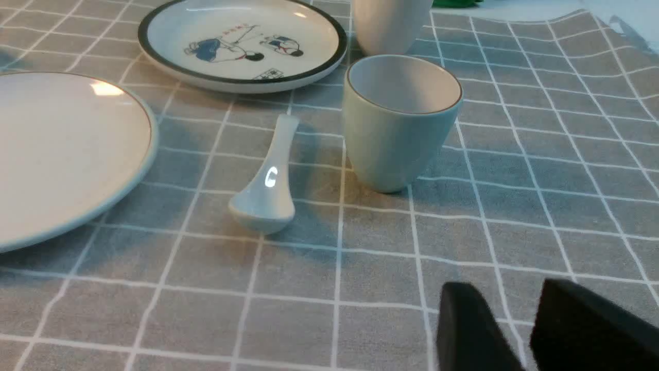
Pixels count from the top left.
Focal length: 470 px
Operator: Find any cup. Give the pixel, then the depth in centimeters. Don't guess: give 'missing' if it isn't shown.
Robot: (401,118), 27.3 cm
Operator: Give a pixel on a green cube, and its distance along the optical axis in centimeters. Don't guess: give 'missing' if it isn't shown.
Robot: missing
Operator: Tell me how far it is between the point at (323,43) and the point at (17,73).
Robot: Straight line: 26.0 cm.
Operator: Can you see whether the point at (280,346) or the point at (346,216) is farther from the camera?
Robot: The point at (346,216) is the more distant one.
